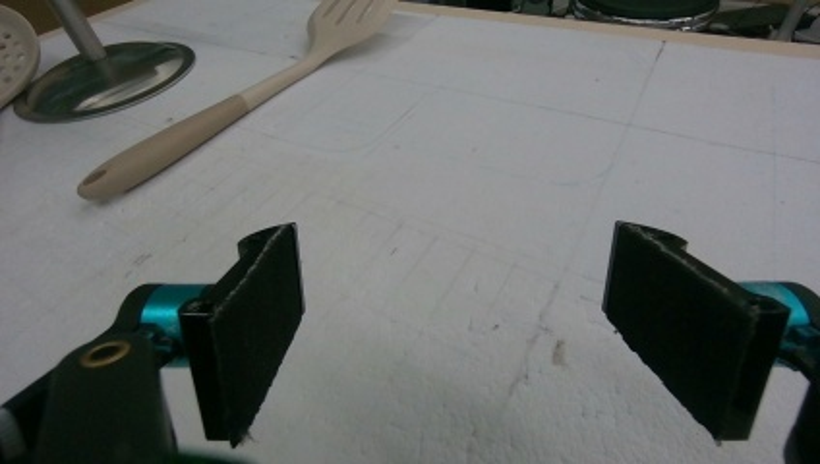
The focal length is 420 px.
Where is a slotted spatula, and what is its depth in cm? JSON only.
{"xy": [345, 20], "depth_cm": 35.4}
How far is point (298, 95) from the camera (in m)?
0.316
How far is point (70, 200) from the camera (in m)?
0.252
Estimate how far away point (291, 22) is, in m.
0.429
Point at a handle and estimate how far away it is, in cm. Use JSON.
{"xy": [157, 151], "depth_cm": 25.4}
